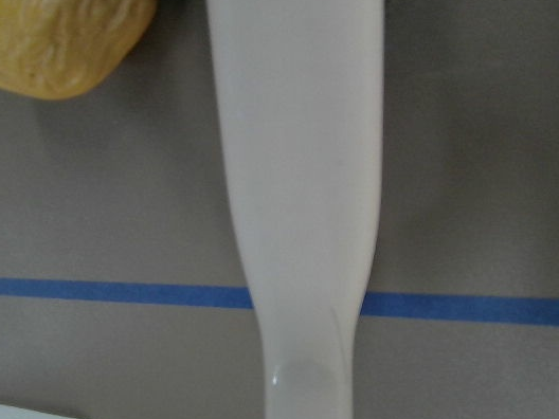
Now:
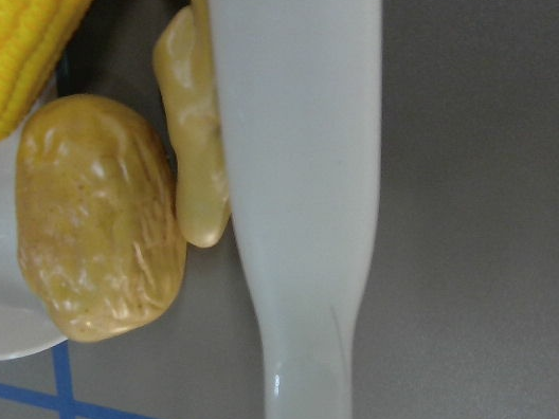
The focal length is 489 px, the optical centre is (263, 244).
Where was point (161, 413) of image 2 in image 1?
out of view
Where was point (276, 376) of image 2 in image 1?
moved
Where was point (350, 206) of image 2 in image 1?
moved
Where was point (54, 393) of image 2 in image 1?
out of view
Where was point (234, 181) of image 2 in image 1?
moved
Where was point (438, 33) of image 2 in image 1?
out of view
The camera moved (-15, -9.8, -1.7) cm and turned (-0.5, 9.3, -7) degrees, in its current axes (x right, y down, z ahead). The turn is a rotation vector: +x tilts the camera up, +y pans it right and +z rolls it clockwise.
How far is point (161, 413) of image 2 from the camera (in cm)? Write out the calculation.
Same point in image 1: out of view, so can't triangulate
Depth by eye ≈ 25.1 cm
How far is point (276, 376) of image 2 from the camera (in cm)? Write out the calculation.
Same point in image 1: it moved, so can't triangulate
Depth by eye ≈ 12.8 cm
